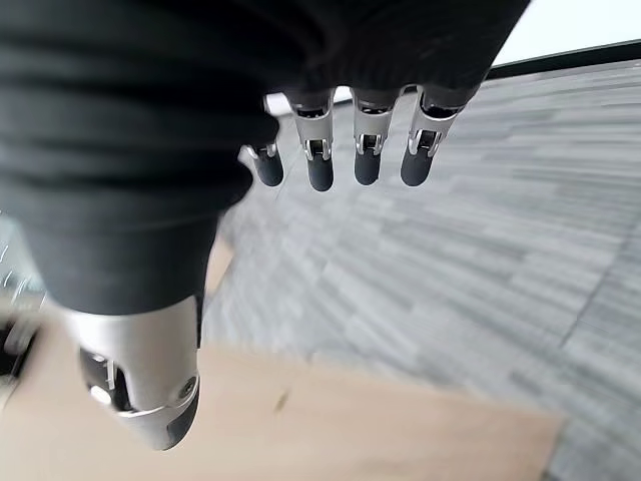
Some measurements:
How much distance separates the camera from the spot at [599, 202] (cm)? 68.9 centimeters.
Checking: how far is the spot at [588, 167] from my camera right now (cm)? 73.3 centimeters.
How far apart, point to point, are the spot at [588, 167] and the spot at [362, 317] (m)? 0.722 meters.
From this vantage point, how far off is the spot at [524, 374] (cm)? 67.5 centimeters.
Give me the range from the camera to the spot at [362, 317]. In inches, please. 43.3 inches.
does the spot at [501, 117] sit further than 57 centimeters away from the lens Yes.
